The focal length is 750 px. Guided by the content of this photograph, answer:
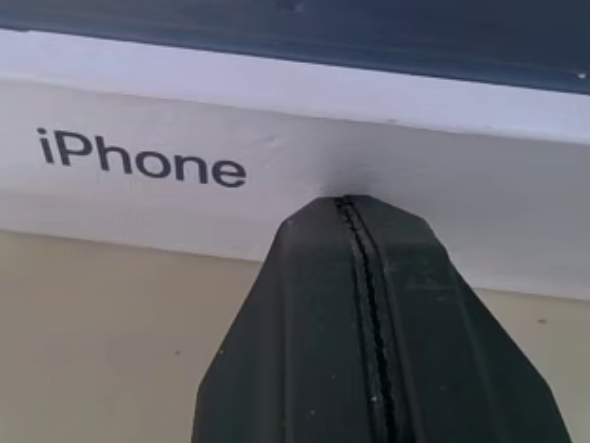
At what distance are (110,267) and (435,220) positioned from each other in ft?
0.18

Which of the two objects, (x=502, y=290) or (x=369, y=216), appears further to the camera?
(x=502, y=290)

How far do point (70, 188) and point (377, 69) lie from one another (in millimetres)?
47

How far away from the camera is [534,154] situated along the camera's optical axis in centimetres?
8.9

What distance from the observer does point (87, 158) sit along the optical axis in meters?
0.10

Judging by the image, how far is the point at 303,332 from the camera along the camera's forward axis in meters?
0.07

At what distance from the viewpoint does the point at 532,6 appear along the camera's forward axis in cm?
10.2

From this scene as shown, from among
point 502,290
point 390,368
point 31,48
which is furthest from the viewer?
point 502,290

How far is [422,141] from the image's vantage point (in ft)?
0.29

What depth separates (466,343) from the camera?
2.62 inches

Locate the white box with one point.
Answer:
(239, 235)

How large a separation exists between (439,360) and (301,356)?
0.01 metres

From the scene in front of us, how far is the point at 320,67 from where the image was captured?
0.298ft

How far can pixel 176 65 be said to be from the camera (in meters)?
0.09

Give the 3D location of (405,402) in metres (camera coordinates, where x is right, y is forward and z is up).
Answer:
(0.009, 0.061, -0.014)

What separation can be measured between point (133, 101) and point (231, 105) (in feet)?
0.04

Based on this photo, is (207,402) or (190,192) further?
(190,192)

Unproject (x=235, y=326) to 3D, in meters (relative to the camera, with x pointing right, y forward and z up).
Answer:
(-0.006, 0.073, -0.010)
